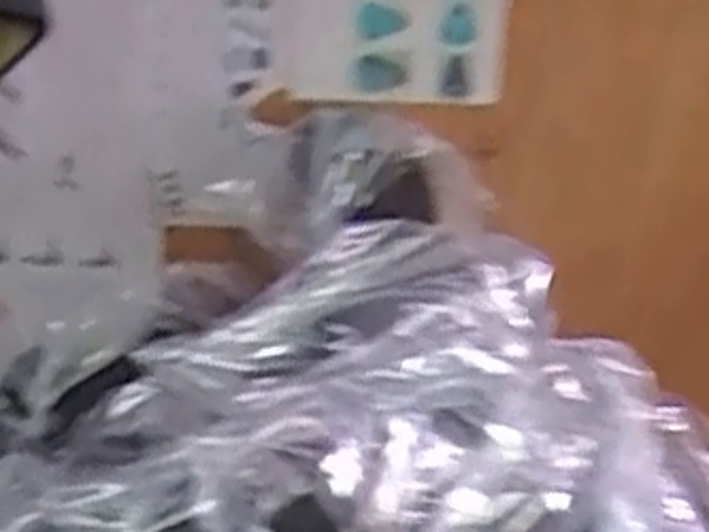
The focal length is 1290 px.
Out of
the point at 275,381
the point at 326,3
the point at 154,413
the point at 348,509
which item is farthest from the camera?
the point at 326,3

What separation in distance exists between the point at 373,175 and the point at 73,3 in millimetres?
335

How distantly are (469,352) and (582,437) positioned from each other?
247mm

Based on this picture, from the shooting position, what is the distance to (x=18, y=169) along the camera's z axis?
1.207m

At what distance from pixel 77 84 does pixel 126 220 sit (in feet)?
0.440

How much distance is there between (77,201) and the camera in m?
1.218

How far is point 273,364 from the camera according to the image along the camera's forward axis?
828 mm

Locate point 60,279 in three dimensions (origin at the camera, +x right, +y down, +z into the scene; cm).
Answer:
(-27.8, 1.3, 122.3)

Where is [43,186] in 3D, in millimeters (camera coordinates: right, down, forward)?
(-292, -75, 1213)

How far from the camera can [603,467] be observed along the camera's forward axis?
1.999 ft

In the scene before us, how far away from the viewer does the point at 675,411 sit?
32.55 inches

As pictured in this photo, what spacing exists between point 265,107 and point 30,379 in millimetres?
331

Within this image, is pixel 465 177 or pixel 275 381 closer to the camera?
pixel 275 381

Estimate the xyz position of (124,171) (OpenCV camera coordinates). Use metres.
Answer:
(-0.215, -0.088, 1.207)

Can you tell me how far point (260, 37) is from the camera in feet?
3.934

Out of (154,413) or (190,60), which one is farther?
(190,60)

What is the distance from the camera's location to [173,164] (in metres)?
1.209

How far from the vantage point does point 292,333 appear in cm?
85.3

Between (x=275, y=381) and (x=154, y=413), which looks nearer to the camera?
(x=275, y=381)

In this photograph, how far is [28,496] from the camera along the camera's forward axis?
2.595ft

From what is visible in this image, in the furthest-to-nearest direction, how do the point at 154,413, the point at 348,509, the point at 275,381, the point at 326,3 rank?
the point at 326,3
the point at 154,413
the point at 275,381
the point at 348,509

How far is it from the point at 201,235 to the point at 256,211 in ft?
0.215

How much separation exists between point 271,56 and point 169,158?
13.5cm
